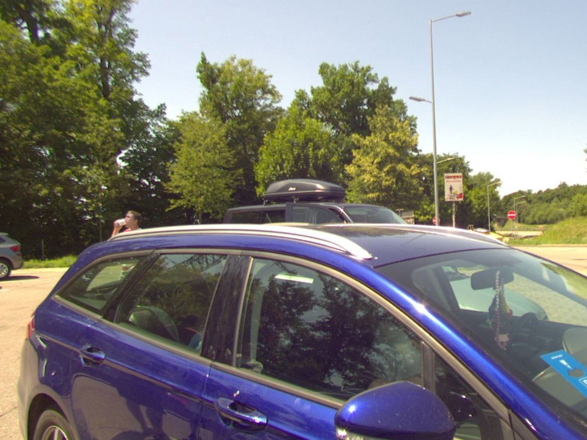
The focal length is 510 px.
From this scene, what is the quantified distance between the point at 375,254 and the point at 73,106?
1349 inches

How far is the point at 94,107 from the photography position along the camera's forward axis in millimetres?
33205

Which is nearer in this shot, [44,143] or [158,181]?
[44,143]

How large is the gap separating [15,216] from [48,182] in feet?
16.0

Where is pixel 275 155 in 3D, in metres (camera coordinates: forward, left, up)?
(35.60, 1.09, 4.28)

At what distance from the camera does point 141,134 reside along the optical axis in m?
42.5

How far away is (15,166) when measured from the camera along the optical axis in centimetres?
2920

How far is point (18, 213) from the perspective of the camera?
96.5 feet

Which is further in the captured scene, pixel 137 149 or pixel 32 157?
pixel 137 149

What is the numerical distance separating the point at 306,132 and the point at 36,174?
17.1m

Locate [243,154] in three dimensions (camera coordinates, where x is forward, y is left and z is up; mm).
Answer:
(55877, 5127, 6776)

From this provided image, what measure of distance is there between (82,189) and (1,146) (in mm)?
4826

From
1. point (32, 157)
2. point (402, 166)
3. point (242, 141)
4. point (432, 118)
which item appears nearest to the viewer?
point (402, 166)

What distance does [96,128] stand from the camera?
26.7 m

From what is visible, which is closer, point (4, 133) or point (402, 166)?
point (402, 166)

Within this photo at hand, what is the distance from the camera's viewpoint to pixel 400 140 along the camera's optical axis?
949 inches

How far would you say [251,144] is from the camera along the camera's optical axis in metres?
49.5

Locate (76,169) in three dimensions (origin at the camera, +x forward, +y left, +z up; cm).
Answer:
(2760, 1080, 249)

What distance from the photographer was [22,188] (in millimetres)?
26242

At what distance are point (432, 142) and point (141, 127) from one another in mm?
24847

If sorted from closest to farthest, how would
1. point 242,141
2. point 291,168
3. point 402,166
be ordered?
point 402,166 < point 291,168 < point 242,141

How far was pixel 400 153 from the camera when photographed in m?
24.0

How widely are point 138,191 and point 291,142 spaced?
13887mm
